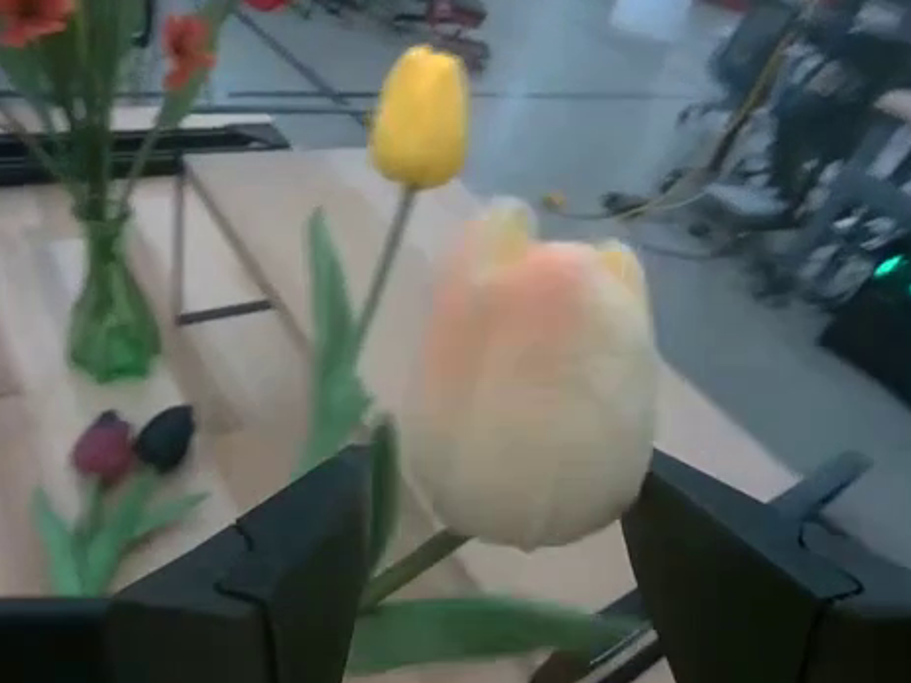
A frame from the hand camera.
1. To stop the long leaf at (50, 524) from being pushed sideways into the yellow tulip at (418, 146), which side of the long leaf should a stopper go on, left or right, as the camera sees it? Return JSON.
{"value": "right"}
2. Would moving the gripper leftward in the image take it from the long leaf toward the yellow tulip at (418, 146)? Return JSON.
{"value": "no"}
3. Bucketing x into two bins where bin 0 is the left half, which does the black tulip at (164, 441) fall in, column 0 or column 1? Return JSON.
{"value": "column 0"}
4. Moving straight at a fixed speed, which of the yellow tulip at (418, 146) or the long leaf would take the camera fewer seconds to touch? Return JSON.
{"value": "the yellow tulip"}
